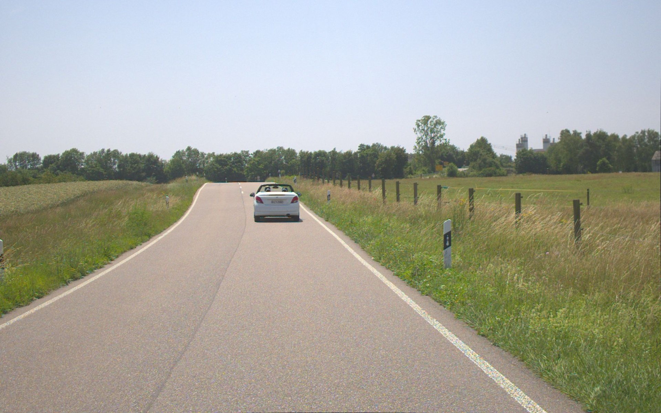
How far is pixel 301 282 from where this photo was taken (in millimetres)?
19215

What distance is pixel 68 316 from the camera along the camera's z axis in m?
15.6

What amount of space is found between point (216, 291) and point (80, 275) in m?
4.90

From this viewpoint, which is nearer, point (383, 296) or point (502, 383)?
point (502, 383)

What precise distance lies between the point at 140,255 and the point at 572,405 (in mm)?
20532

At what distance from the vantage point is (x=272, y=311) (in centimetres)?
1484

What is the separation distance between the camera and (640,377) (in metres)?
8.17

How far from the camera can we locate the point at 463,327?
43.0ft

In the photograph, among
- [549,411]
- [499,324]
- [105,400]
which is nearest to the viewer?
[549,411]

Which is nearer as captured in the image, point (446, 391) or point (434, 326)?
point (446, 391)

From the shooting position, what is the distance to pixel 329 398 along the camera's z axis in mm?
8568

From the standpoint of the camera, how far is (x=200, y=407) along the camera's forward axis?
329 inches

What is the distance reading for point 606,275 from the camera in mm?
15513

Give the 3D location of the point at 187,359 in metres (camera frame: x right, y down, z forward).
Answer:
(-1.28, 1.43, 10.73)

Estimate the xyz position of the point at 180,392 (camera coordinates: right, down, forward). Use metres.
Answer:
(-1.11, 1.43, 8.88)

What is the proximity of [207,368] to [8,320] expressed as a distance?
6115mm

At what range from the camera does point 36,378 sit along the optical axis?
10187 mm

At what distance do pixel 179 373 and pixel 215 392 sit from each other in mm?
1014

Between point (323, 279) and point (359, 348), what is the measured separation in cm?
842

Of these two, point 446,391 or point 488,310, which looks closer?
point 446,391

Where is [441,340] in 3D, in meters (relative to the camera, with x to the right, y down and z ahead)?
(1.15, 1.39, 11.96)

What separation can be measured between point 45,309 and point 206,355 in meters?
6.37

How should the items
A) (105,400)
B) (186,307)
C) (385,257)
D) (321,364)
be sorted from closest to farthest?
(105,400), (321,364), (186,307), (385,257)
